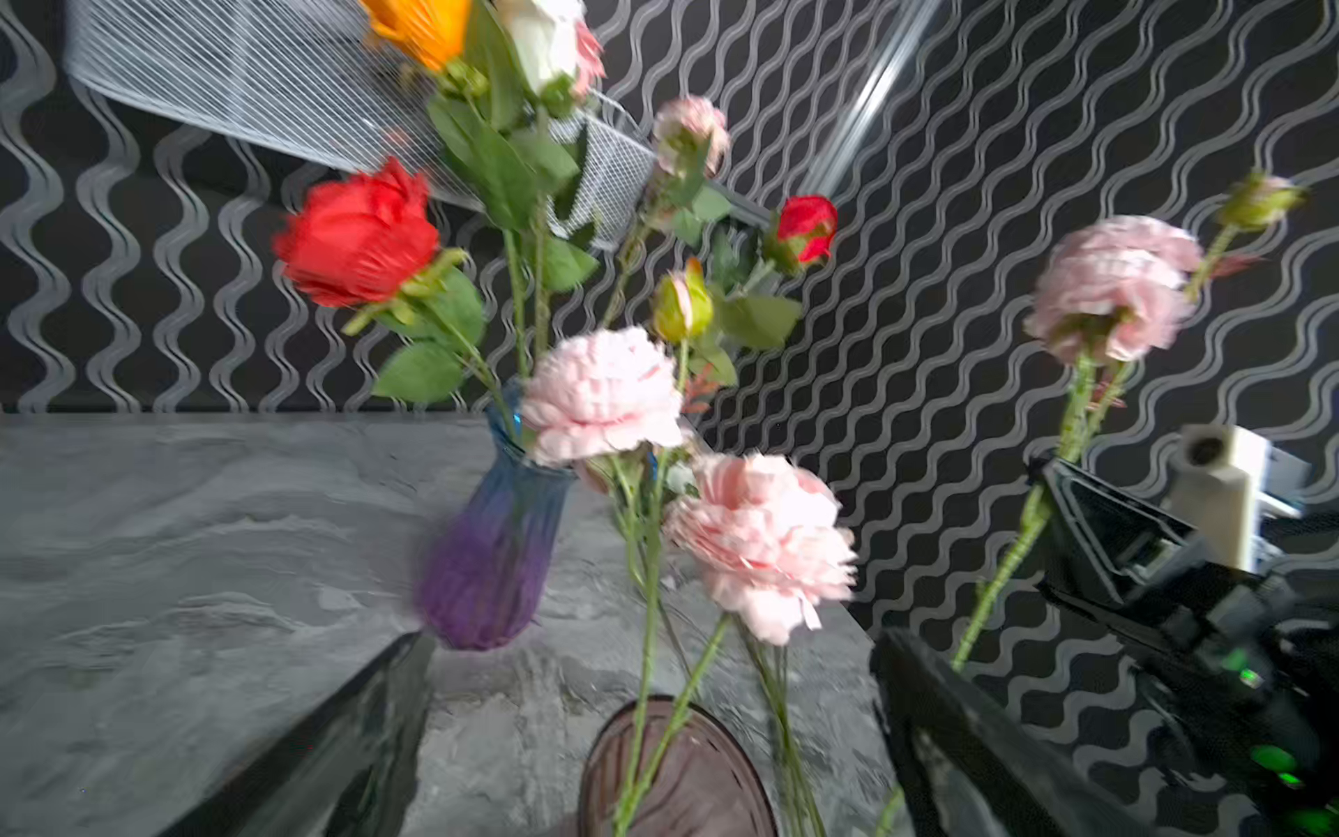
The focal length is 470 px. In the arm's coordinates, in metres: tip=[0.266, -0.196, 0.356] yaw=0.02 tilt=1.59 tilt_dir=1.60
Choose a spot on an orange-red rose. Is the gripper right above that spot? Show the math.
Orange-red rose: pixel (360, 239)
Going straight down, the gripper lands: below the picture
Gap right in the picture ~ -0.152 m
Gap up in the picture ~ 0.168 m
Picture right, in the arm's axes = (cos(yaw), sin(yaw)) = (cos(0.02), sin(0.02)) = (1.000, 0.020)
Picture up, in the arm's axes = (-sin(yaw), cos(yaw)) = (-0.020, 1.000)
Move = gap right * picture right + gap up * picture up = -0.152 * (1.000, 0.020) + 0.168 * (-0.020, 1.000) = (-0.155, 0.165) m
New position = tip + move = (0.266, -0.196) + (-0.155, 0.165) = (0.111, -0.031) m
Distance to move = sqrt((-0.155)**2 + 0.165**2) = 0.226 m
Lined up (within 0.02 m)? 0.226 >= 0.02, so no
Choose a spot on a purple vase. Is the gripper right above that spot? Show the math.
Purple vase: pixel (490, 556)
Going straight down, the gripper lands: below the picture
Gap right in the picture ~ -0.040 m
Gap up in the picture ~ 0.233 m
Picture right, in the arm's axes = (cos(yaw), sin(yaw)) = (cos(0.02), sin(0.02)) = (1.000, 0.020)
Picture up, in the arm's axes = (-sin(yaw), cos(yaw)) = (-0.020, 1.000)
Move = gap right * picture right + gap up * picture up = -0.040 * (1.000, 0.020) + 0.233 * (-0.020, 1.000) = (-0.045, 0.232) m
New position = tip + move = (0.266, -0.196) + (-0.045, 0.232) = (0.221, 0.036) m
Distance to move = sqrt((-0.045)**2 + 0.232**2) = 0.236 m
Lined up (within 0.02 m)? 0.236 >= 0.02, so no
